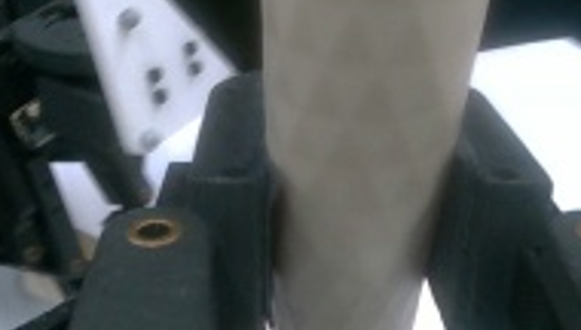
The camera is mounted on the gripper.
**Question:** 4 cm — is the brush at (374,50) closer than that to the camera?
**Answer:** no

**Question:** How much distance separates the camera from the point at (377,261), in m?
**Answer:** 0.087 m

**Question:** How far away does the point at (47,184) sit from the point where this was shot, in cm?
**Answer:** 23.2 cm

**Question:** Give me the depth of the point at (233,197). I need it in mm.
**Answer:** 77 mm

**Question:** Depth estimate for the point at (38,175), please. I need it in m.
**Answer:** 0.227 m

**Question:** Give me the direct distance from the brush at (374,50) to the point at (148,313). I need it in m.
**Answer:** 0.034 m

